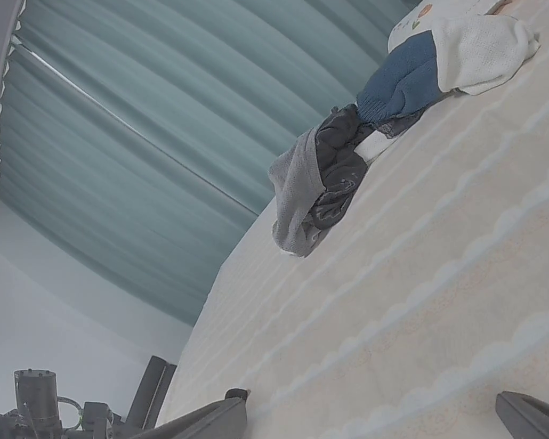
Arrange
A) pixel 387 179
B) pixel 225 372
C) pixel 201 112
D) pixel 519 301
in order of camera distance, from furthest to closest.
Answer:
pixel 201 112
pixel 225 372
pixel 387 179
pixel 519 301

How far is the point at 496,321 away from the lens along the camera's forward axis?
11.3cm

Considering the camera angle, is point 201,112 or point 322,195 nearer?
point 322,195

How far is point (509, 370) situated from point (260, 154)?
171.8 cm

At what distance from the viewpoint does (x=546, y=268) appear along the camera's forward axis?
0.10 metres

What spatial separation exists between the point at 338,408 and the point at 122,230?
8.205ft

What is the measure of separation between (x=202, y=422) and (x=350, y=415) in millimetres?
155

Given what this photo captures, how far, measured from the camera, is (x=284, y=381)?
0.954 feet

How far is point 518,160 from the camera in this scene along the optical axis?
16.2cm

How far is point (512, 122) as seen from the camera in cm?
19.2

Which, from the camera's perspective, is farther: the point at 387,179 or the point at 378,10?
the point at 378,10

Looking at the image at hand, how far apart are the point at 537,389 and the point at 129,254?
2.77 m

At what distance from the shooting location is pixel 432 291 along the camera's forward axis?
175mm

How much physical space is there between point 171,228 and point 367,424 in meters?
2.20

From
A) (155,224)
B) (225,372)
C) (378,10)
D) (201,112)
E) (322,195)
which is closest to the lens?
(322,195)

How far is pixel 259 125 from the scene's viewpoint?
1648 millimetres

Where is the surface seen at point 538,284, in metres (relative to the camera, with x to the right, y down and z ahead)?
(0.140, 0.031, 0.101)

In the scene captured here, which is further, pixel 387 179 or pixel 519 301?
pixel 387 179

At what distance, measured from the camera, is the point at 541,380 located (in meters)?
0.07

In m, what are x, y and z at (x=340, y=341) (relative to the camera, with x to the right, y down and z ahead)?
(0.059, 0.116, 0.242)

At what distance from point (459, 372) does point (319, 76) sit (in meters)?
1.58

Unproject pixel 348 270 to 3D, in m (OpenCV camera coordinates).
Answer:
(0.084, 0.059, 0.309)

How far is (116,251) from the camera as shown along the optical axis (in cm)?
246.2
